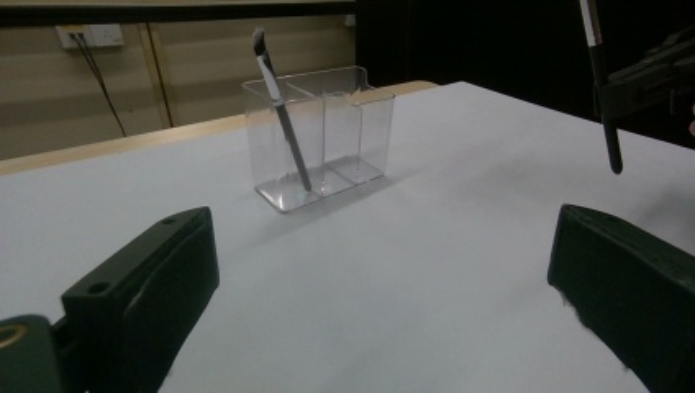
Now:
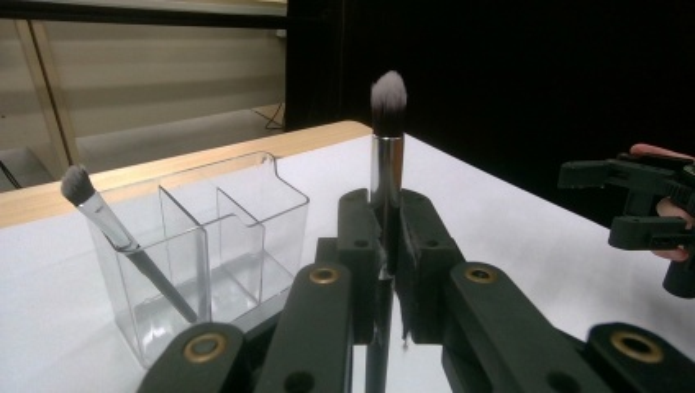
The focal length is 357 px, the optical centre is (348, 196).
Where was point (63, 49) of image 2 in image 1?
[172, 52]
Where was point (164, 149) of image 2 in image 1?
hidden
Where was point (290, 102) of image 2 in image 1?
hidden
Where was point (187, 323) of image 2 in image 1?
[308, 181]
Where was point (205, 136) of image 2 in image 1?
hidden
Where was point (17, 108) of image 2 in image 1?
[140, 103]
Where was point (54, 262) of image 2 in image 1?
[208, 160]
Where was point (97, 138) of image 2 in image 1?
hidden
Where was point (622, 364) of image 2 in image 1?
on the gripper
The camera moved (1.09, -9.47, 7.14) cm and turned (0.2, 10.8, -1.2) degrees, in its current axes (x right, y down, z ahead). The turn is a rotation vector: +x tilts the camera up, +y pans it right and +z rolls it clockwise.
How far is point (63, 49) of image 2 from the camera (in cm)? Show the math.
Match in image 1: (172, 52)
Lens distortion: small
With the camera's turn undone = (172, 52) rotated by (-0.2, -10.8, 1.2) degrees = (83, 31)
Shift in x = 83 − 63 = 20 px
Pixels from centre = 83 − 348 = -265 px
Depth = (focal length × move right − pixels from centre × move ahead) ÷ shift = (357 × 1.09 − (-265) × 7.14) ÷ 20 = (389.13 − (-1892.1)) ÷ 20 = 2281.23 ÷ 20 = 114.1 cm
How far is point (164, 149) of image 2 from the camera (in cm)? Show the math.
Match in image 1: hidden, so can't triangulate
Depth ≈ 165.1 cm
